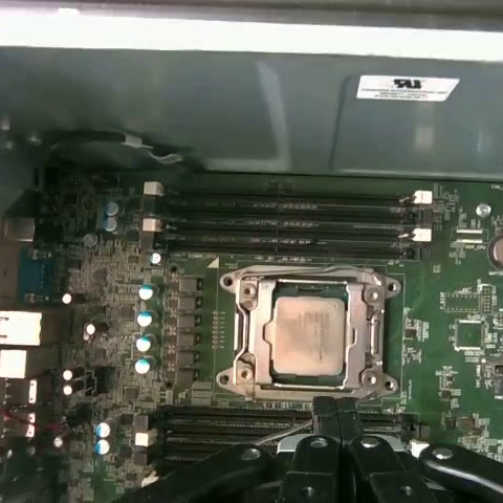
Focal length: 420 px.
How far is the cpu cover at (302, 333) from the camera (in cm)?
23.3
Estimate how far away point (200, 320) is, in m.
0.238
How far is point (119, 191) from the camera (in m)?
0.242
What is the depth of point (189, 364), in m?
0.230
